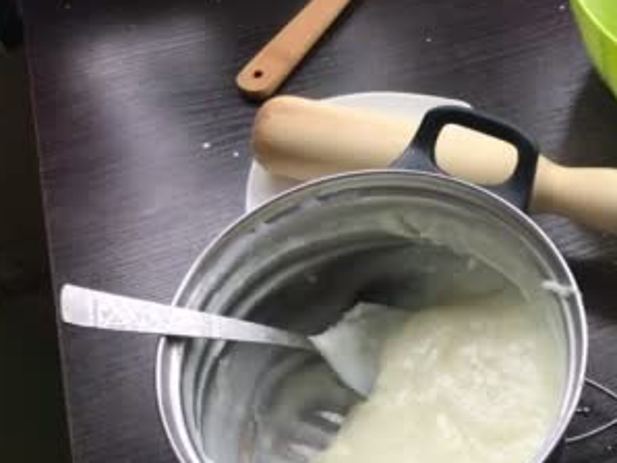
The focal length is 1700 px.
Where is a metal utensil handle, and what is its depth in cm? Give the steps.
Position in the image: (164, 319)
Opposite edges: (61, 302), (311, 344)
Apparent size = √((311 − 61)² + (344 − 302)²) = 254 px
Real size ≈ 12.1 cm
Depth = focal length × real size ÷ apparent size = 1700 × 12.1 ÷ 254 = 81.0 cm
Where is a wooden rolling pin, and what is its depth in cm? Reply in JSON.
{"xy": [473, 160], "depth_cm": 96.5}
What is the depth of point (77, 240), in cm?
100.2
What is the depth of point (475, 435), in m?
0.88
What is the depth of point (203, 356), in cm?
84.8
